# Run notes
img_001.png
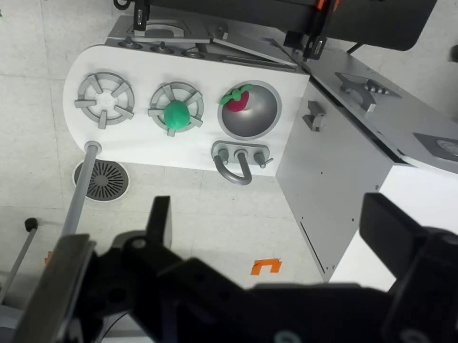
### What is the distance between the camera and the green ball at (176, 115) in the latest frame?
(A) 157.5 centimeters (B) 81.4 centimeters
B

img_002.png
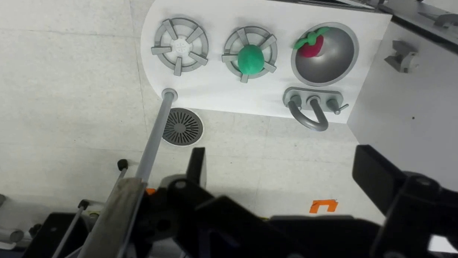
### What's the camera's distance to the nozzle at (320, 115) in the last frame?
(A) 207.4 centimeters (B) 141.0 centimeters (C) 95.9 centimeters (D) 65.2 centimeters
D

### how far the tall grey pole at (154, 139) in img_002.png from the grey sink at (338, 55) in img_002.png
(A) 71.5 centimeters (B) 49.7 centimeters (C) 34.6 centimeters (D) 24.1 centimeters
B

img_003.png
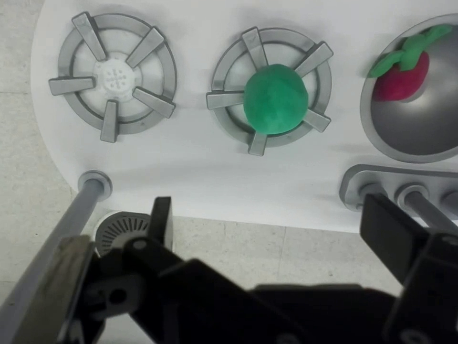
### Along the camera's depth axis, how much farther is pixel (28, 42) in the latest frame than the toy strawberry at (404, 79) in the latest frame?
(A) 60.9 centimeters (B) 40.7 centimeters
B

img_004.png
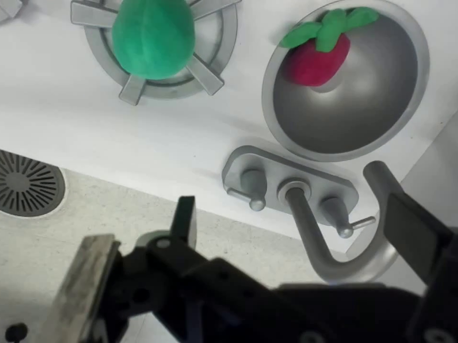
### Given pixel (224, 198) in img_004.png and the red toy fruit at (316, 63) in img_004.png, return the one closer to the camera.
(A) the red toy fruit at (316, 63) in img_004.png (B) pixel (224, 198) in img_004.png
A

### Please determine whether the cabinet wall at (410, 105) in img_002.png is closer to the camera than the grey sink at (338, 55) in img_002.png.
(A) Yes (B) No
A

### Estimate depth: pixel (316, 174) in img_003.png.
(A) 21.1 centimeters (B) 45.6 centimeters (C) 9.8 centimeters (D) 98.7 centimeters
B

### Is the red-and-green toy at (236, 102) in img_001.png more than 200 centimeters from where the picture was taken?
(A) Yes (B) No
B

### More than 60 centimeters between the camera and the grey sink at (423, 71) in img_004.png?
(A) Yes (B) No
B

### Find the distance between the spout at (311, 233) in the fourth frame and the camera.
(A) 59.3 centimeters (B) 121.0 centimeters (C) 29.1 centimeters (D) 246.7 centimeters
C

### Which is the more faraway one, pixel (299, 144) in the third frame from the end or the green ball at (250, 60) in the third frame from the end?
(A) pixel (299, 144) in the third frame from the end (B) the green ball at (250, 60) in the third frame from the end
A

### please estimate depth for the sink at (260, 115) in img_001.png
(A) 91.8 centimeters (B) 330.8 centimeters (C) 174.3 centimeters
A

